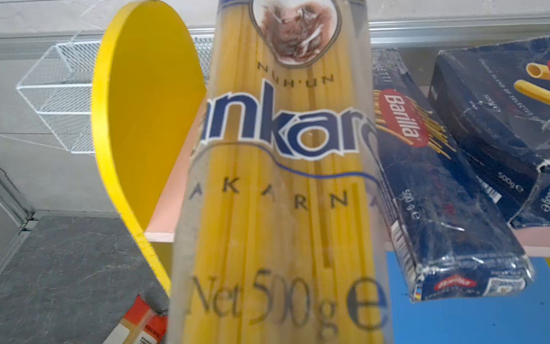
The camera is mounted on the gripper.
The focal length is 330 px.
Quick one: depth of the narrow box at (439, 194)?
224 millimeters

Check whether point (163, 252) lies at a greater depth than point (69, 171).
nope

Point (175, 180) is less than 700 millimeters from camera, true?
yep

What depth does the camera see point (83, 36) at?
525 millimeters

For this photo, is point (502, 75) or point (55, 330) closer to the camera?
point (502, 75)

